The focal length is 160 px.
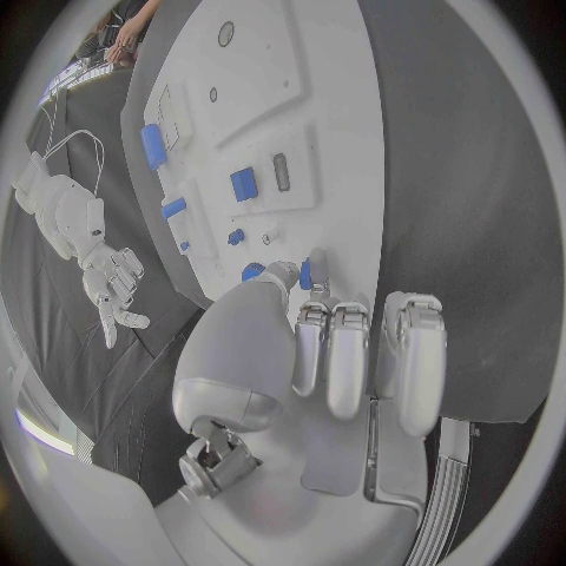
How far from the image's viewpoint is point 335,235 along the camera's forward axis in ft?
0.434

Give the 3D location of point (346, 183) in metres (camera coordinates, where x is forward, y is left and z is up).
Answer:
(0.106, -0.045, 0.061)

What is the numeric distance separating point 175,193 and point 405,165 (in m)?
0.304

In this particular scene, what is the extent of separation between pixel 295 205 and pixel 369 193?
0.061 metres

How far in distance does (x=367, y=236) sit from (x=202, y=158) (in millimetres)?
205

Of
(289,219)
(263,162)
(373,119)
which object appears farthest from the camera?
(289,219)

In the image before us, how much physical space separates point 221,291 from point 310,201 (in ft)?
0.857

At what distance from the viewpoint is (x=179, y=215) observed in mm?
236

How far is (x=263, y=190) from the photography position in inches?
5.43

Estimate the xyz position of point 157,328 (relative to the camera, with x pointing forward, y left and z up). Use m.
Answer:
(1.019, 1.035, -0.289)

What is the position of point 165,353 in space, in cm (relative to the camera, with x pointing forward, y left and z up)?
(102.9, 97.5, -45.2)

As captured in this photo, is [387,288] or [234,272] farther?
[234,272]

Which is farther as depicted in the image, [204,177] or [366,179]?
[204,177]

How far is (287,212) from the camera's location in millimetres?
147

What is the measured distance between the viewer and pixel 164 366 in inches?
38.01

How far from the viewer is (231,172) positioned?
0.144 meters

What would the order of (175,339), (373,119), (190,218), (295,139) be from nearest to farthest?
(373,119) → (295,139) → (190,218) → (175,339)

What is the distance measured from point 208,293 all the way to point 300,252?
11.68 inches

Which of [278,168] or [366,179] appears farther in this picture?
[278,168]

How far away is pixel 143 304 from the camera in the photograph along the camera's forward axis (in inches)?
34.72

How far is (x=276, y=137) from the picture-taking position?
106 millimetres

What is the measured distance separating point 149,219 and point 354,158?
623 millimetres

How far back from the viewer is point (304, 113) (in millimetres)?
94
